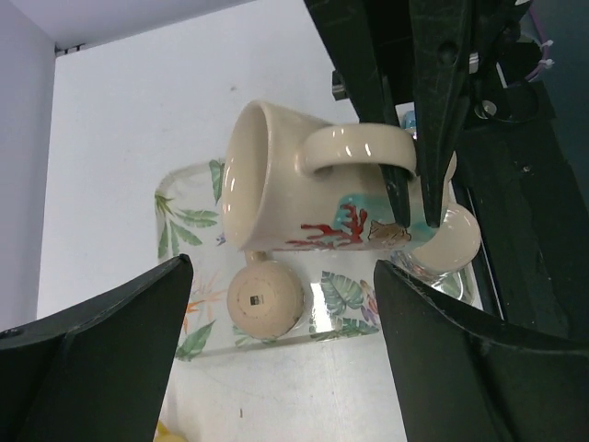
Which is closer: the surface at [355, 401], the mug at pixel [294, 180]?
The mug at pixel [294, 180]
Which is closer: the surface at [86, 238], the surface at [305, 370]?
The surface at [305, 370]
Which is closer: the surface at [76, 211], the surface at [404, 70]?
The surface at [404, 70]
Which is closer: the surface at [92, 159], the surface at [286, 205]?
The surface at [286, 205]
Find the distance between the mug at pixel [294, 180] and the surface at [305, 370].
Around 38.9 cm
